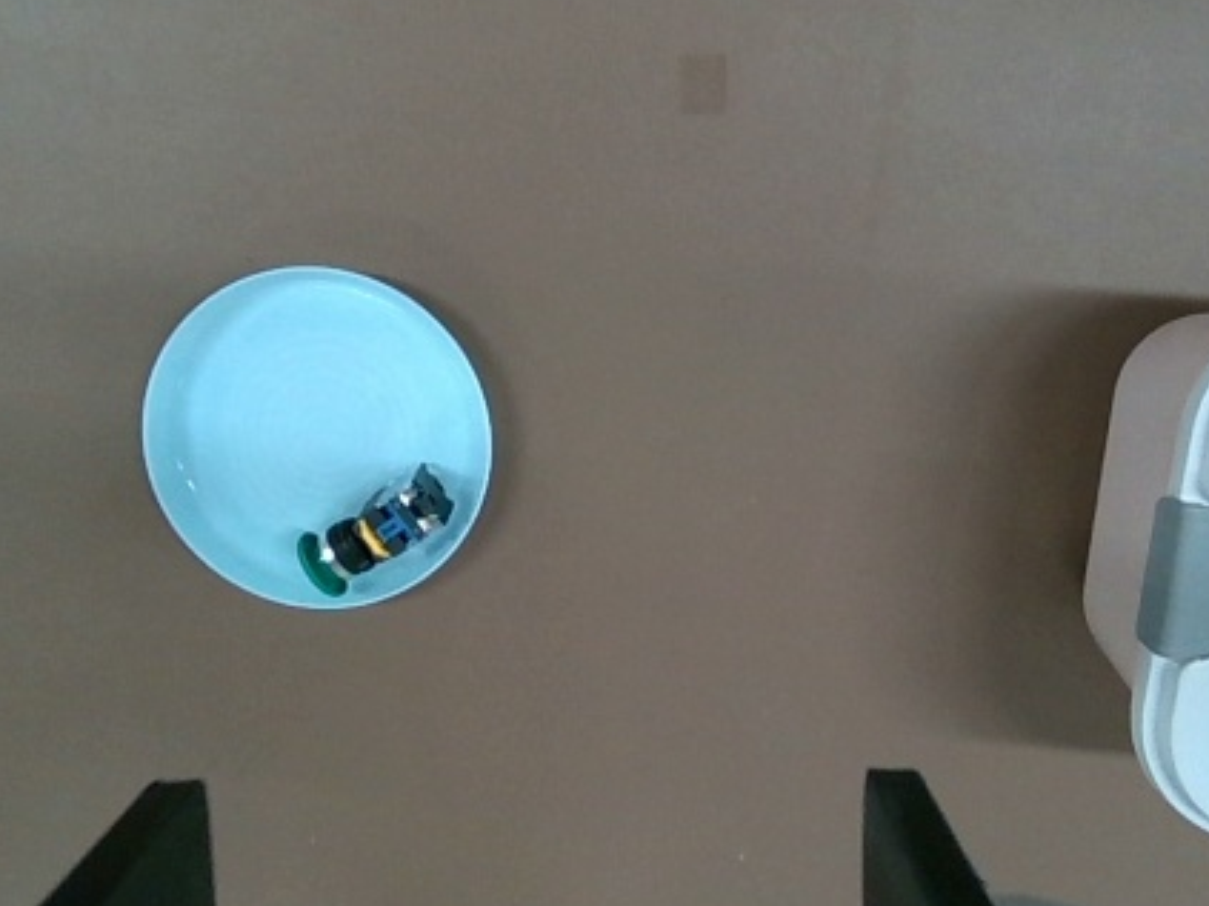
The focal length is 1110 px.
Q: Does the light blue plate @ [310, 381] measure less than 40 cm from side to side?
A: Yes.
